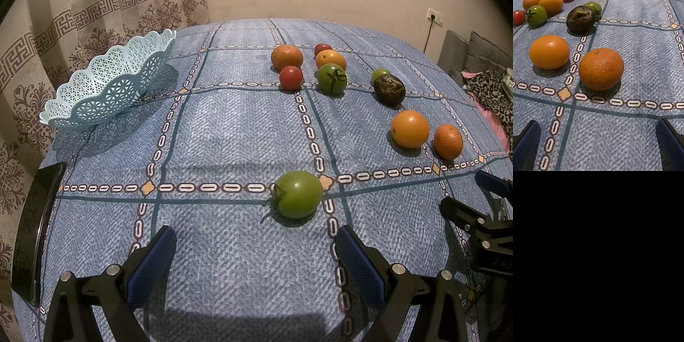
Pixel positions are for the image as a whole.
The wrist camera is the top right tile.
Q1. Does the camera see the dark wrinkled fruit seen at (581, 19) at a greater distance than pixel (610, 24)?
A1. No.

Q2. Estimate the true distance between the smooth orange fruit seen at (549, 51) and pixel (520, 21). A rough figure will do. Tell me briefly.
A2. Just about 14 centimetres.

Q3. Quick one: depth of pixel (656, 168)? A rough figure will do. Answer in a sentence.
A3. It's 9 centimetres away.

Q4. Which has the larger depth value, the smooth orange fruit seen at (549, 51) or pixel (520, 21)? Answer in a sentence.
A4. Pixel (520, 21) lies farther out.

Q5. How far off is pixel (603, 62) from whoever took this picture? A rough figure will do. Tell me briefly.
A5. Around 11 centimetres.

